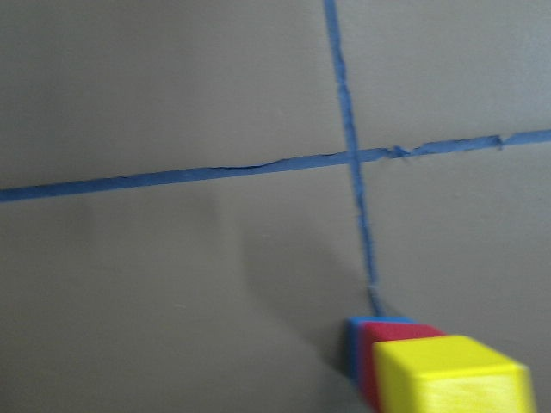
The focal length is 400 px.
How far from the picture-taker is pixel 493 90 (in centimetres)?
33.8

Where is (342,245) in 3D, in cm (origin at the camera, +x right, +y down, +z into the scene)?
(5.4, 3.0, 32.6)

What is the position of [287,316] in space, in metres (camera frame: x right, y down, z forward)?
(0.010, 0.086, 0.322)

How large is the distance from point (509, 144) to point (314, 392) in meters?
0.262

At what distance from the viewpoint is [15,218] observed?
0.310m

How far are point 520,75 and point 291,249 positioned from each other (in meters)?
0.246

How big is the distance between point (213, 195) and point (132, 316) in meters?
0.114

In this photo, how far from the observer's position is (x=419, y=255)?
1.083 ft

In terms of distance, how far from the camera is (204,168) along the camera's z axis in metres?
0.321

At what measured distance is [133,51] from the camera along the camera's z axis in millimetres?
320

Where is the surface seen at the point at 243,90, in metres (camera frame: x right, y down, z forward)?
(-0.026, -0.096, 0.325)

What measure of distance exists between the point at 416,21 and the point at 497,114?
0.104 meters

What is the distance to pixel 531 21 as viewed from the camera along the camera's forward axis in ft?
1.122

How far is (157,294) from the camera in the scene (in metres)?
0.316

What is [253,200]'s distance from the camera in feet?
1.059

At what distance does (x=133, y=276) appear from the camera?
0.315 meters

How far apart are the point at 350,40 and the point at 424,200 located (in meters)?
0.145

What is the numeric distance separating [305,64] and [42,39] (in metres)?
0.210
